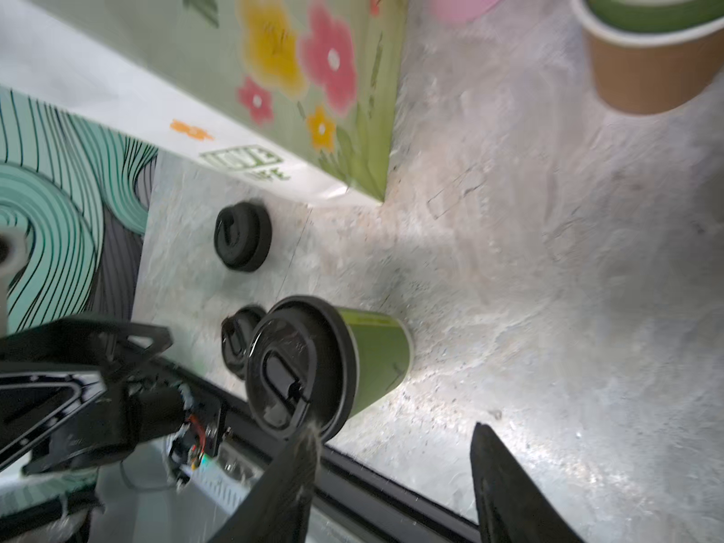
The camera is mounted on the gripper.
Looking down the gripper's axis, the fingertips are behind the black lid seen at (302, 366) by 7.1 cm.
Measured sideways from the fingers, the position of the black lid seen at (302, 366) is 4.9 cm left.
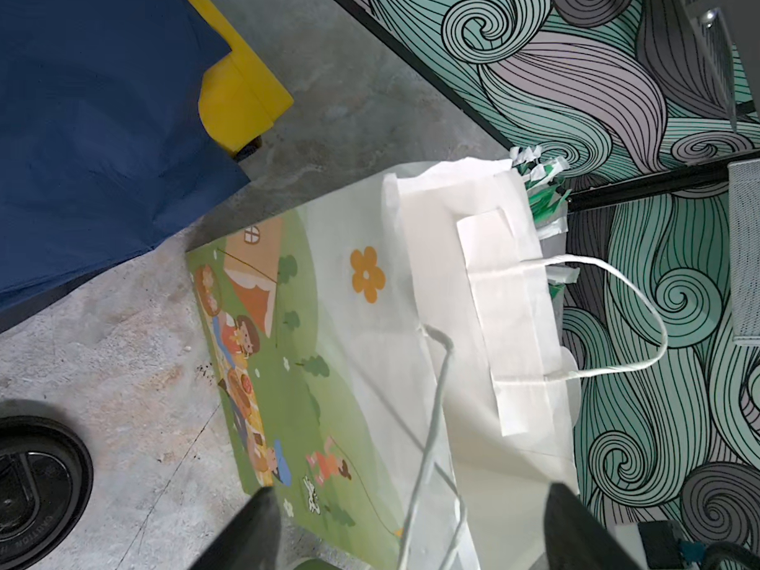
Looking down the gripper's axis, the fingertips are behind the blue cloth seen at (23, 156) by 18.2 cm.
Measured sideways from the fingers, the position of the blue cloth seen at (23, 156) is 22.2 cm left.
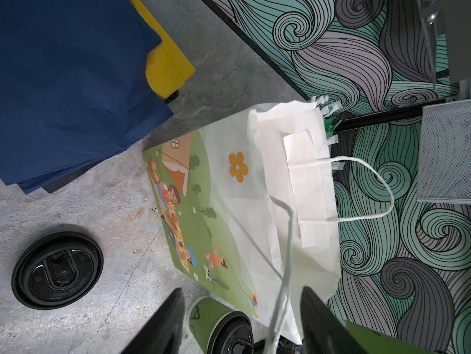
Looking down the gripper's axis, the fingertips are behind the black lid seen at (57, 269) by 12.0 cm.
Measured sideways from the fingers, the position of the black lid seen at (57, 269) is 23.4 cm left.
